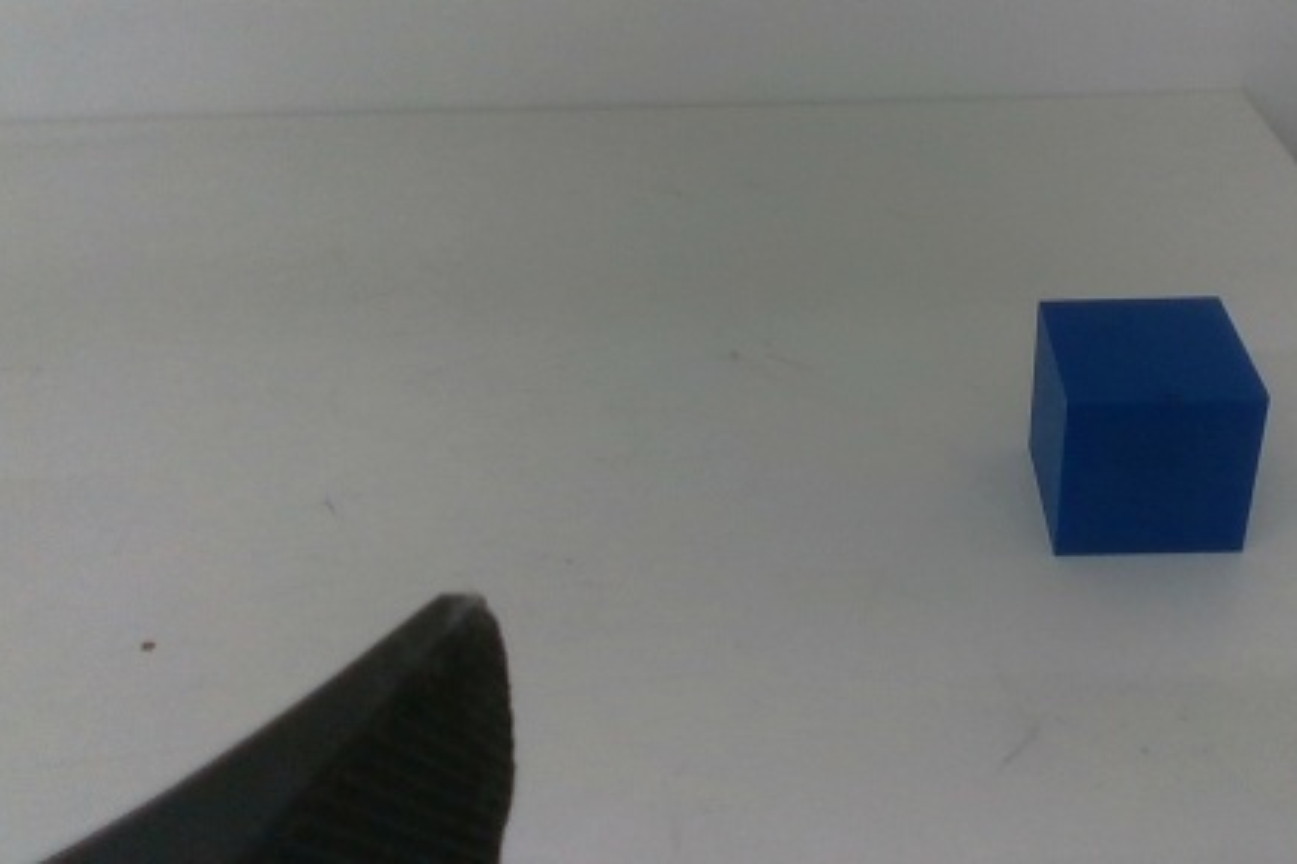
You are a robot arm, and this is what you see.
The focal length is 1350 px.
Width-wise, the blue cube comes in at 63 mm.
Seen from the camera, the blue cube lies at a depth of 342 mm.
